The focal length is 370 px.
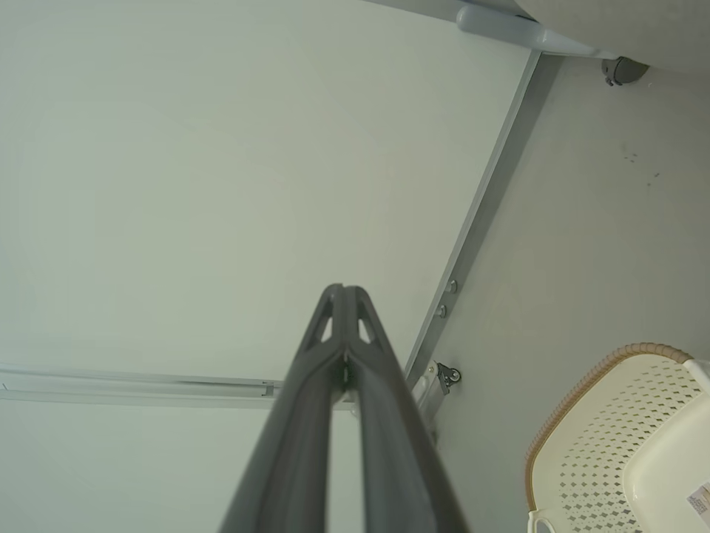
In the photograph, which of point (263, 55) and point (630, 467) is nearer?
point (630, 467)

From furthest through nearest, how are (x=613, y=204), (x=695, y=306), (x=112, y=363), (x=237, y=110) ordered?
(x=112, y=363) > (x=237, y=110) > (x=613, y=204) > (x=695, y=306)

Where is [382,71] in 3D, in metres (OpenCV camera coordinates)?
(0.050, -0.353, 0.657)

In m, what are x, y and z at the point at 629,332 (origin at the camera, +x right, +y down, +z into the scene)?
(0.395, 0.095, 0.540)

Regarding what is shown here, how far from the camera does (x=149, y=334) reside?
0.915 metres

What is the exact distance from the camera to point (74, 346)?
2.905 ft

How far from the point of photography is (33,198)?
2.170 ft

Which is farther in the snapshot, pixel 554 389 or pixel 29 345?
pixel 29 345

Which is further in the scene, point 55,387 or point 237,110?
point 55,387

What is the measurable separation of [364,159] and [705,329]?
1.913 ft

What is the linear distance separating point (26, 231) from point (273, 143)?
0.550m

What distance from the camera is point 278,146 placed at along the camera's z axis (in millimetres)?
715

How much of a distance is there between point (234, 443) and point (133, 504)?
22.6 centimetres

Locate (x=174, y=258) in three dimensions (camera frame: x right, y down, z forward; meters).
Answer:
(-0.429, -0.018, 0.836)

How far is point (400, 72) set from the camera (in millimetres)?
662

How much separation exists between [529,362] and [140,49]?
0.921 metres

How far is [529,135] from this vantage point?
0.791m

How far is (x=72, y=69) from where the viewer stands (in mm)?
572

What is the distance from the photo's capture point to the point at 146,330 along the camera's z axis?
2.960 ft

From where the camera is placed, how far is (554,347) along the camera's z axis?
0.680 meters

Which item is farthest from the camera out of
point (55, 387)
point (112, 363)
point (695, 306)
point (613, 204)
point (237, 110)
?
point (112, 363)

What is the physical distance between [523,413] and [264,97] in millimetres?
791

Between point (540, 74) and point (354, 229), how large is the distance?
18.45 inches
